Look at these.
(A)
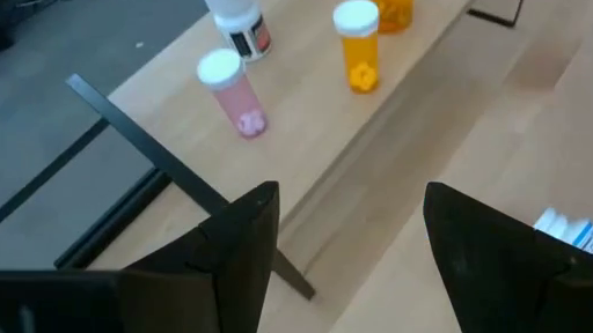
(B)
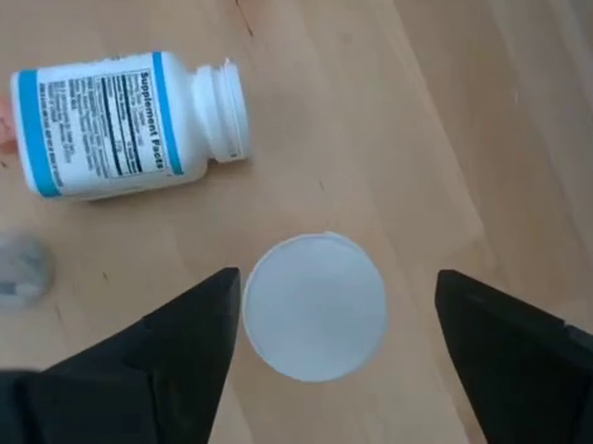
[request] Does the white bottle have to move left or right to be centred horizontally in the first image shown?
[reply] left
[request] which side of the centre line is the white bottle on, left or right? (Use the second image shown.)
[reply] left
